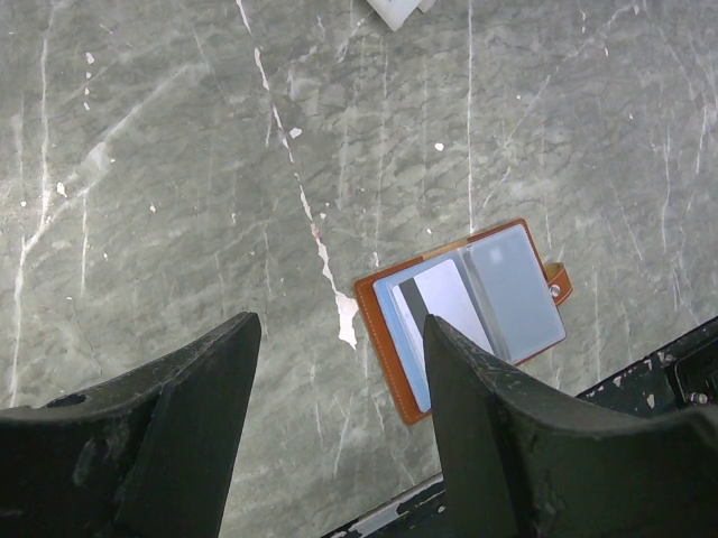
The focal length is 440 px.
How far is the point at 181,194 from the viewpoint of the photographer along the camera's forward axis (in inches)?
10.61

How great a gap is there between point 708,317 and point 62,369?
53.3 centimetres

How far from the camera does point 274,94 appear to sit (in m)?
0.30

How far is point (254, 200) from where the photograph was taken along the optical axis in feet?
0.93

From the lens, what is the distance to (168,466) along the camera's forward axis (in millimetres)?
83

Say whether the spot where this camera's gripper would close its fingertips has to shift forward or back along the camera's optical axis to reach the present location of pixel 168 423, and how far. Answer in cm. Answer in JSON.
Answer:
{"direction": "back", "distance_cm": 6.7}

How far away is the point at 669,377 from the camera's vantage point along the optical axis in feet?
1.27

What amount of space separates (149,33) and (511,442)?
31.5 centimetres

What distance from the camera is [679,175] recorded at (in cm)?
43.3

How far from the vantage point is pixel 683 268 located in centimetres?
41.7

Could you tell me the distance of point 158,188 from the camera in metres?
0.27

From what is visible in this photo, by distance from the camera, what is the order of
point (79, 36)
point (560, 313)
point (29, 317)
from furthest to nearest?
point (560, 313)
point (79, 36)
point (29, 317)

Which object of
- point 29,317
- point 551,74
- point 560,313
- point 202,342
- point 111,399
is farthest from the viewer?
point 551,74

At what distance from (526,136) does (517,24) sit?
0.10m

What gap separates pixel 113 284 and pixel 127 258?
1.6 centimetres

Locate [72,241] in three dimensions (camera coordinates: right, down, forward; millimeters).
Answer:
(-161, -17, 246)

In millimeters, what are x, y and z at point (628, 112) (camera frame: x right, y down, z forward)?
(262, -154, 420)

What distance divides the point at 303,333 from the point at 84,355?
0.12 m

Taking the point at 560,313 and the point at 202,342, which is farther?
the point at 560,313

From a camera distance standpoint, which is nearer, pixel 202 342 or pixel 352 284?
pixel 202 342

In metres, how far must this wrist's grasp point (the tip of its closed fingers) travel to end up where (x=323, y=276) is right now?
0.15

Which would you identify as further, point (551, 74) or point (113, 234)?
point (551, 74)

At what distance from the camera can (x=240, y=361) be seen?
0.426ft

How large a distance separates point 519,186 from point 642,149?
6.29 inches

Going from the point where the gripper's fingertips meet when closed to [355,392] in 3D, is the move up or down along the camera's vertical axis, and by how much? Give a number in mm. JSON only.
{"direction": "down", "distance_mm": 61}

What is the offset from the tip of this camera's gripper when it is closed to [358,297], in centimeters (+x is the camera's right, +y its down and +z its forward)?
(-0.1, -0.2, 14.8)

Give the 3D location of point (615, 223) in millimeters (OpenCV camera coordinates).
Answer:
(232, -44, 394)
